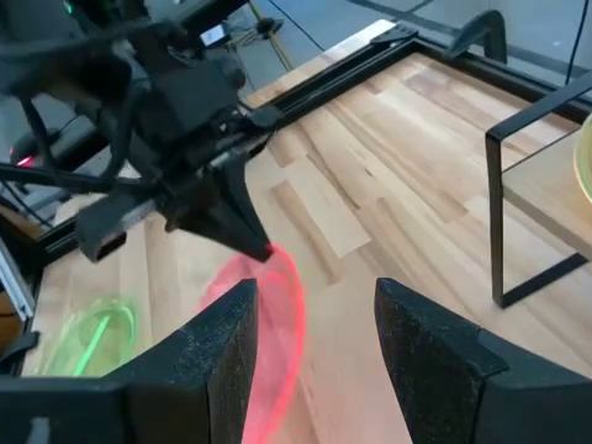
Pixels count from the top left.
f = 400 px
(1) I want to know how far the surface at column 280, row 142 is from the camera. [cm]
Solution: 63.6 centimetres or so.
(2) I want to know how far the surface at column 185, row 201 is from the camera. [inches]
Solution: Somewhere near 10.5 inches.
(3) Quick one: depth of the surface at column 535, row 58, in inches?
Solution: Estimated at 76.8 inches.
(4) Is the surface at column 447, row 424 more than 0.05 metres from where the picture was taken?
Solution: Yes
